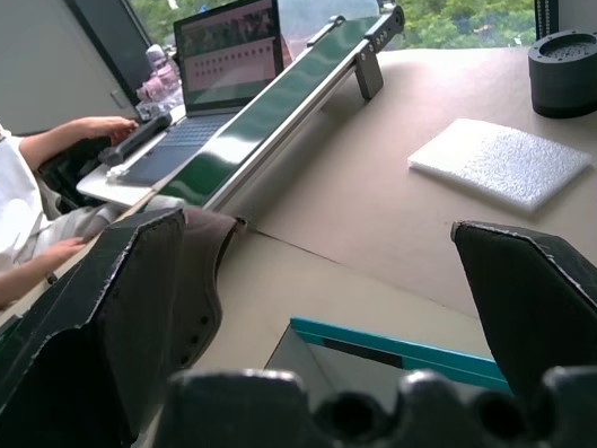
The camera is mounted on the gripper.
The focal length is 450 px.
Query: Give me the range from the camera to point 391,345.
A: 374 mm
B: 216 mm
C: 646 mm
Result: B
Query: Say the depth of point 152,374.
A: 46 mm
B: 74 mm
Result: B
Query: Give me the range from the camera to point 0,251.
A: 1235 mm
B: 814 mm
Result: B
